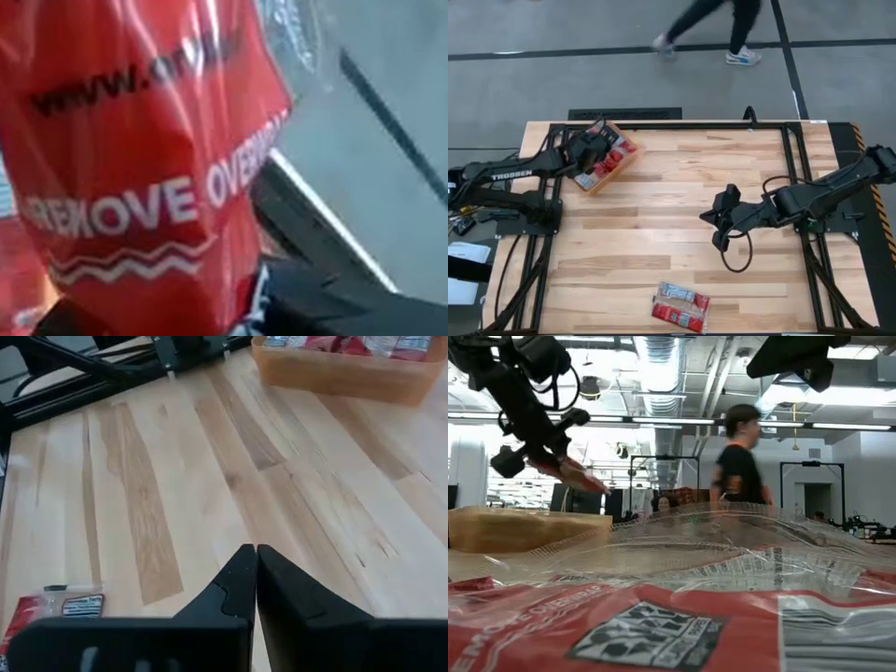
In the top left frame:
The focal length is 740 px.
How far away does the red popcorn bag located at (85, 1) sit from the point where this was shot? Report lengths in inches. 2.5 in.
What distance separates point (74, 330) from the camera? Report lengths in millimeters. 73 mm.
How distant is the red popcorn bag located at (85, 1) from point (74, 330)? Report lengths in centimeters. 3.3 cm.
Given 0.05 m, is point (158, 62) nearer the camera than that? No.
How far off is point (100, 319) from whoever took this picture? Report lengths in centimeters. 7.0 cm.
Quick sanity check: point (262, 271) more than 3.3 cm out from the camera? Yes.
